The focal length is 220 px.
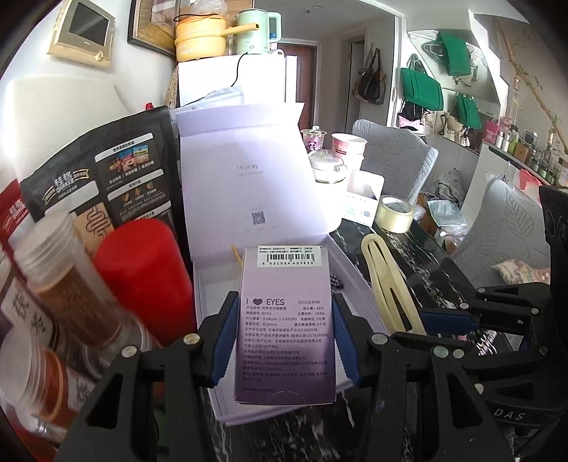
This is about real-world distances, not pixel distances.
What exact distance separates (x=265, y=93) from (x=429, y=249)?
840 mm

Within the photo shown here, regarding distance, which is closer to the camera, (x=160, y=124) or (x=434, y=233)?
(x=160, y=124)

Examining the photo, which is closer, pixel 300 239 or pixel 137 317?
pixel 137 317

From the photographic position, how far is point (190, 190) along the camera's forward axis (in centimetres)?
31.5

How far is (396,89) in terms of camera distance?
135.2 cm

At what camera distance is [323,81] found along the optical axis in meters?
2.763

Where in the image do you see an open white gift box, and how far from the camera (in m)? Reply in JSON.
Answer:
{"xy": [355, 281], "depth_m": 0.300}

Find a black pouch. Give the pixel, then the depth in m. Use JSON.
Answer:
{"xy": [107, 178], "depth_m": 0.199}

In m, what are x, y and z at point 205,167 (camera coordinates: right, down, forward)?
(-0.128, -0.120, 0.327)

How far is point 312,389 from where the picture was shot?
91 mm

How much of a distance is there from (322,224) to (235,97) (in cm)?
36.4

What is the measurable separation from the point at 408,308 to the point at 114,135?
1.145 ft

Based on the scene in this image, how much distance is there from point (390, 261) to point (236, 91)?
0.493 meters

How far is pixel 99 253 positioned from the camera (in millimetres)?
169

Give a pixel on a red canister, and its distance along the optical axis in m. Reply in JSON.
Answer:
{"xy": [142, 281], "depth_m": 0.172}

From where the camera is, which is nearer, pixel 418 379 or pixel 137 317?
pixel 418 379

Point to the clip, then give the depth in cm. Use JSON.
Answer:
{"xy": [387, 284], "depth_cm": 12.8}

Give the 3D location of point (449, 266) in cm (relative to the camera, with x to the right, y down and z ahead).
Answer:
(36.9, 5.8, 37.8)

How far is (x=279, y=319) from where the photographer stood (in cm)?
10.7

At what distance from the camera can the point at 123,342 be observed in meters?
0.135

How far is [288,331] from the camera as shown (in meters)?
0.104
